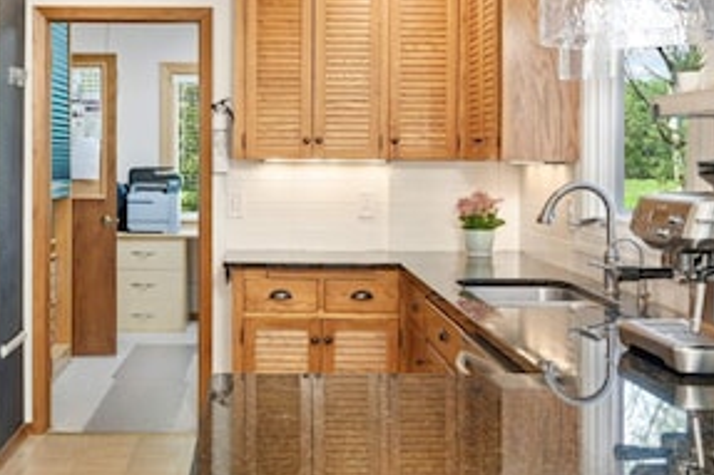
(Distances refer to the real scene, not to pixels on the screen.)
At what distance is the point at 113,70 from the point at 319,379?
5145 mm

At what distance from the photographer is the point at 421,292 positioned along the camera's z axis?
3.74m

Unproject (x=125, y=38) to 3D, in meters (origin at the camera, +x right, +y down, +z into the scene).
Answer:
(-1.80, -1.55, 7.24)

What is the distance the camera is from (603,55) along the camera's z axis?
61.4 inches

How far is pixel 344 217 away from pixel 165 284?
2.74m

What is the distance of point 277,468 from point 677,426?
710 mm

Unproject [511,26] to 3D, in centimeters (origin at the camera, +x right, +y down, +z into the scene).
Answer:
(61, -85, 385)

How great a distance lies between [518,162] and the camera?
4.30 m

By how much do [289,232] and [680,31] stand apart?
326 cm

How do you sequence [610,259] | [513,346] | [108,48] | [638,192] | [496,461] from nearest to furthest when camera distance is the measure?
1. [496,461]
2. [513,346]
3. [610,259]
4. [638,192]
5. [108,48]

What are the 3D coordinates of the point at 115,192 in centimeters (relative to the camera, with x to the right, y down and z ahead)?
(-163, -30, 634)

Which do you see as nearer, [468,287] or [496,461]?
[496,461]

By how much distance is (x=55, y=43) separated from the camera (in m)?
5.08

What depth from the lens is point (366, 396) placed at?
188cm

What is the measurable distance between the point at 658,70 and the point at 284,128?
5.68 feet

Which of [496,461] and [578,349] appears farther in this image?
[578,349]

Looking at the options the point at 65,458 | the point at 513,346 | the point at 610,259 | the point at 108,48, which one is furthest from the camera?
the point at 108,48

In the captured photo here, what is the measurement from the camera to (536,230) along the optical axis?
4.49m

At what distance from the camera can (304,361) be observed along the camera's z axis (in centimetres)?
423

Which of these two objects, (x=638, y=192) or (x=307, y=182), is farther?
(x=307, y=182)

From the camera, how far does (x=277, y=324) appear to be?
4206 mm

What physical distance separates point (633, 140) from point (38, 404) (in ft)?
9.83

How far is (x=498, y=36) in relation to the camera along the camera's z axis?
3899 mm
